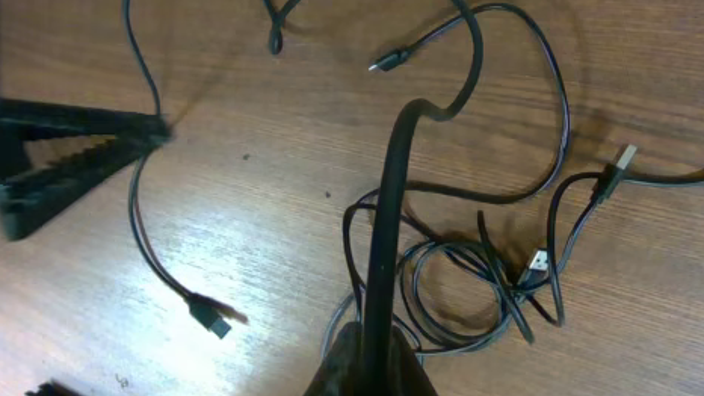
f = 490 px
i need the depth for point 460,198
293 millimetres
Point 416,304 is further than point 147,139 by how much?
92 millimetres
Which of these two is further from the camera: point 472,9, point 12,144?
point 472,9
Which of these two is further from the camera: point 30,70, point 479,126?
point 30,70
